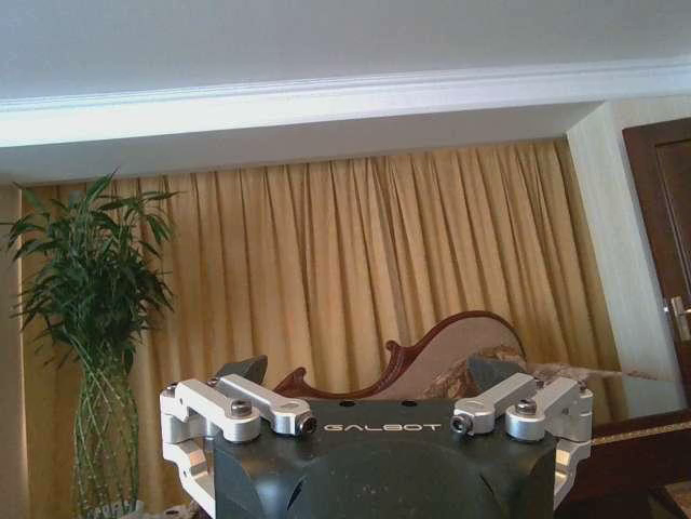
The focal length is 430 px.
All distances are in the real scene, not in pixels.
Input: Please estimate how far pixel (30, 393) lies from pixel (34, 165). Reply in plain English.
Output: About 4.8 ft.
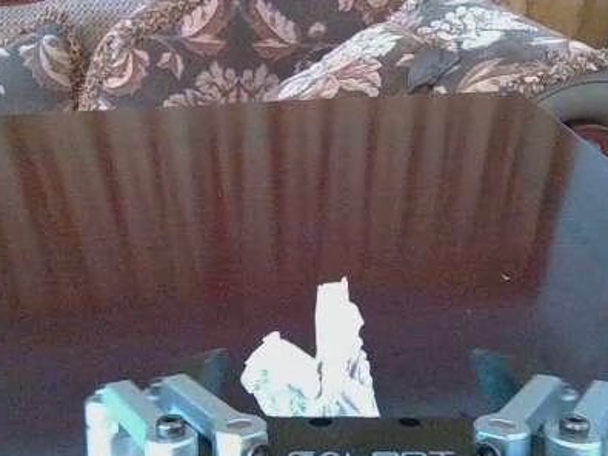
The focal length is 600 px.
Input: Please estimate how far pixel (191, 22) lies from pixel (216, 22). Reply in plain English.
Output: About 0.2 ft.
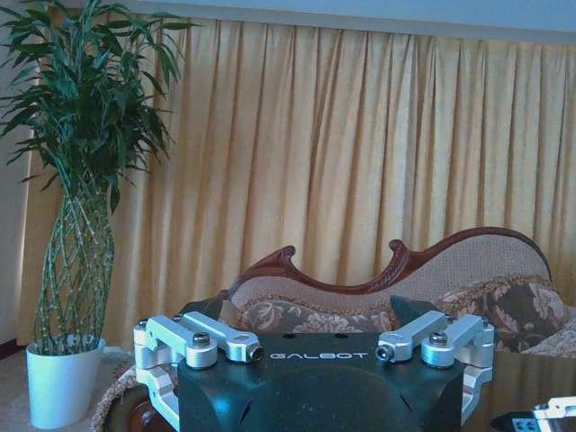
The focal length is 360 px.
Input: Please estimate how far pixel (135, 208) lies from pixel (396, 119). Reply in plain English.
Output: About 6.1 ft.
